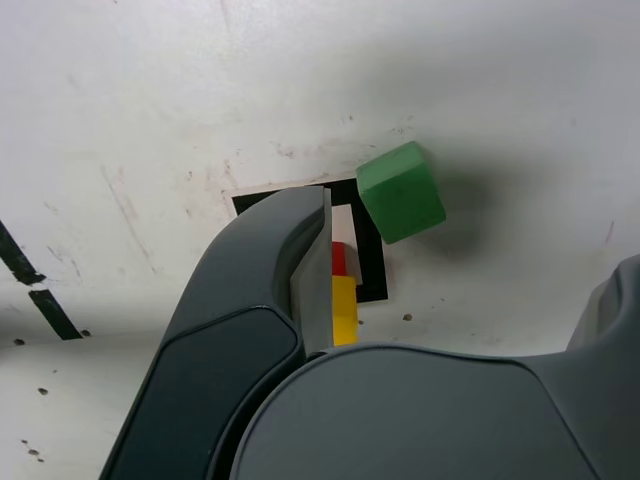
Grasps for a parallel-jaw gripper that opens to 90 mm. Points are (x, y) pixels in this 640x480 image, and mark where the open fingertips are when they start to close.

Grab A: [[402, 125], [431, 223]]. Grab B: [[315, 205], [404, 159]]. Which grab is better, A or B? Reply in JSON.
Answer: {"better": "A", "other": "finger_hits_object"}

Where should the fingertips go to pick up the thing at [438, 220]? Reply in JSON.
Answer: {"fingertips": [[353, 207], [445, 164]]}

